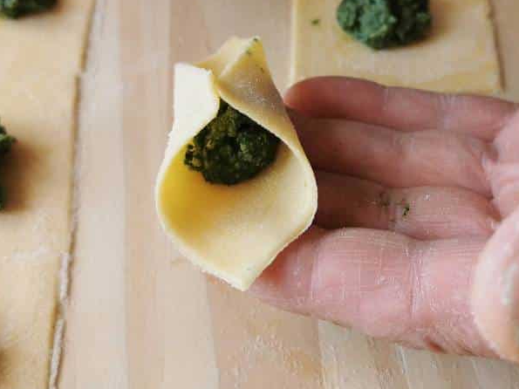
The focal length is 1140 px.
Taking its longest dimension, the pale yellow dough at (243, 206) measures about 6.3 cm.
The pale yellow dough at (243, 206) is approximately 3.9 cm in width.
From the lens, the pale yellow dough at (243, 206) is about 30.0 cm away.
